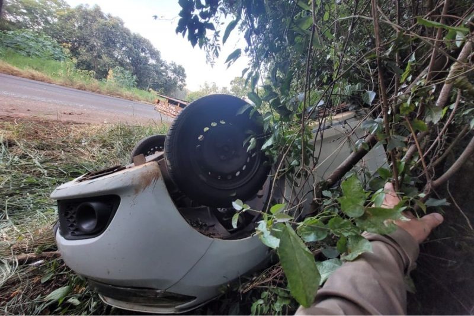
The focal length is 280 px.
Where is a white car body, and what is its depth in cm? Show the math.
Position in the image: (165, 236)
Edges: (67, 265), (383, 163)
Apparent size = sqrt((383 - 67)**2 + (265 - 163)**2) = 332 px
Real size ~ 188.0 cm
Depth = focal length * real size / apparent size = 280 * 188.0 / 332 = 158.6 cm
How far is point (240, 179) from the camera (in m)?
1.967
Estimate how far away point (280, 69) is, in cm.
177.1
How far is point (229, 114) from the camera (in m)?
1.937
